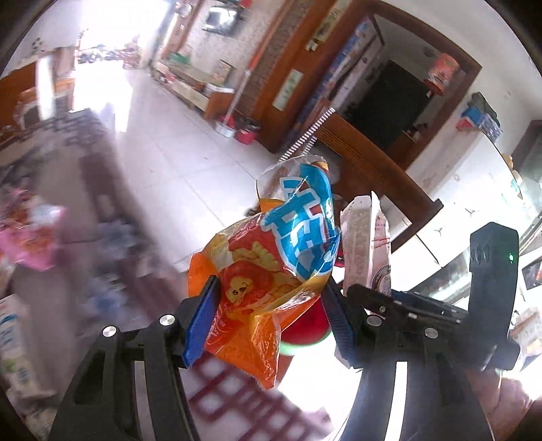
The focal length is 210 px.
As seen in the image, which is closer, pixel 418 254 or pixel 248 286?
pixel 248 286

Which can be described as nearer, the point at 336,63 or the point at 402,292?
the point at 402,292

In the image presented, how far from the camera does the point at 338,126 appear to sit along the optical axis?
0.447 meters

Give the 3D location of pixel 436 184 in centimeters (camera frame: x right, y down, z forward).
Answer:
(101.6, -27.4, 96.6)

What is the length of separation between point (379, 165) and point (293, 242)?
1.480 ft

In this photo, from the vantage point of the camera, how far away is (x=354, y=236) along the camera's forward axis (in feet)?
0.580

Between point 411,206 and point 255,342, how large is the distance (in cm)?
50.0

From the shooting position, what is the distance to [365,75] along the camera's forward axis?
2.241 m

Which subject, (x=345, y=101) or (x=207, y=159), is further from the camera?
(x=345, y=101)

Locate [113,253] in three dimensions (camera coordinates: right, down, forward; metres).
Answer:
(-0.198, 0.031, 0.205)

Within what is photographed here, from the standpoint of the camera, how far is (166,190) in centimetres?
126.0

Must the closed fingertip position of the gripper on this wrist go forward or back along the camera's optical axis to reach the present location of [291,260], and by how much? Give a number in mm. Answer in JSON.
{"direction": "back", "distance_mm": 30}

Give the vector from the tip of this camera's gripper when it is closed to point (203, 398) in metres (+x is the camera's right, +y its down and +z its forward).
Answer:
(-0.071, 0.141, 0.024)

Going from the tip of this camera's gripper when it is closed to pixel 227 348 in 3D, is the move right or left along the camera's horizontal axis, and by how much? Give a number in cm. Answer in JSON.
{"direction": "left", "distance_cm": 2.5}

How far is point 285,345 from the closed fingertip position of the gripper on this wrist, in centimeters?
22.3

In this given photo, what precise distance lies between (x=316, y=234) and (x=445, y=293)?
1.630 metres

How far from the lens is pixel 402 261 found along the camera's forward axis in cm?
126.8

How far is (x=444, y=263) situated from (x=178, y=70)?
145.80 inches

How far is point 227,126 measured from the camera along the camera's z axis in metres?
2.001

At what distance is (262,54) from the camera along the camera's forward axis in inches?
65.89

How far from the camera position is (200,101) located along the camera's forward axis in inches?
80.44

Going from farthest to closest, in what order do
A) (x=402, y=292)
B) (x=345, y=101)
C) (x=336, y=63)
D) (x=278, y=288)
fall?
(x=345, y=101)
(x=336, y=63)
(x=402, y=292)
(x=278, y=288)

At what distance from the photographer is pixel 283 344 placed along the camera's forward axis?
0.295 meters

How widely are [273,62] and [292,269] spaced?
2347 mm

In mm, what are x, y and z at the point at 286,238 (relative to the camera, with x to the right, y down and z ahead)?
(7, 5, 100)

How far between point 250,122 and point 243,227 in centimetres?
220.8

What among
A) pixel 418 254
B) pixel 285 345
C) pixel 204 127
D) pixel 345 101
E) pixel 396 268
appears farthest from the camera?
pixel 345 101
